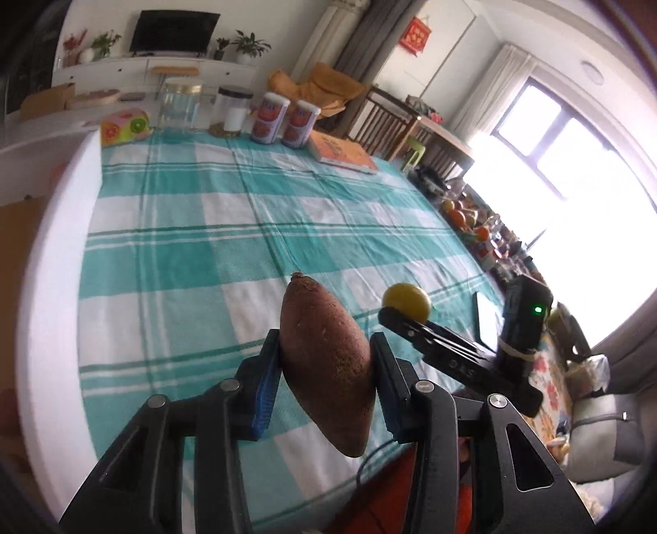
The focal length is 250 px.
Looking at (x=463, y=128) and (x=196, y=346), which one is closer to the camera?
(x=196, y=346)

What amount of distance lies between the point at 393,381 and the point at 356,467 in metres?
0.202

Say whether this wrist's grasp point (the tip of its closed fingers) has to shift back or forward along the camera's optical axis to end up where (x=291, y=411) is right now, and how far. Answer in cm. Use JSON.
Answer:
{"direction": "forward", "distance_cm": 8.8}

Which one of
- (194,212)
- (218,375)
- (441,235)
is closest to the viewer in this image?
(218,375)

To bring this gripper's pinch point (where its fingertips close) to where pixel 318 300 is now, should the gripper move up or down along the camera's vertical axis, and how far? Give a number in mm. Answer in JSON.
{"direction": "up", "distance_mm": 23}

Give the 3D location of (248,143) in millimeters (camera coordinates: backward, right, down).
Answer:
(-515, -178, -299)

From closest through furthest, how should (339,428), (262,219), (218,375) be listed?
(339,428)
(218,375)
(262,219)

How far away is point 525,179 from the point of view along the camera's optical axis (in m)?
2.253

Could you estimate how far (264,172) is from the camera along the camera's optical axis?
460mm

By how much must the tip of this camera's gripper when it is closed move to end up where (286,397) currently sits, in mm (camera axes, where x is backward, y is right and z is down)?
(-96, -38, 89)

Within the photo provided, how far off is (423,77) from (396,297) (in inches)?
119.82

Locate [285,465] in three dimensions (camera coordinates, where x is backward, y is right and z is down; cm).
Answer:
(-18.2, -3.7, 17.8)

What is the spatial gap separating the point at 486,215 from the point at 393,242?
1.005 metres

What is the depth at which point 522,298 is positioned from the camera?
15.7 centimetres

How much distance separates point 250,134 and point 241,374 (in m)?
0.621

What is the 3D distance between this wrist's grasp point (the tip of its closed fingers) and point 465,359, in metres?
0.112

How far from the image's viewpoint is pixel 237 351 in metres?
0.236

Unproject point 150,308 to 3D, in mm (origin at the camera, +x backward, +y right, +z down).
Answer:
(-216, -180, 37)

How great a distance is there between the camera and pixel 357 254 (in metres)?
0.423

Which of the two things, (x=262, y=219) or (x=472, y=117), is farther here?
(x=472, y=117)

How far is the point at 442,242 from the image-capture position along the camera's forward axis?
0.626 meters

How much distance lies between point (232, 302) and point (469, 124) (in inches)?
141.06

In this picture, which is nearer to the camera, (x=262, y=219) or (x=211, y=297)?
(x=211, y=297)

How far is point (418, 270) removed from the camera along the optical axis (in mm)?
481

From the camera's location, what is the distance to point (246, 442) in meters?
0.182

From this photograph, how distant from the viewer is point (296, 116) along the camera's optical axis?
1.738ft

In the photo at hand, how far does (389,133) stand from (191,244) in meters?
2.276
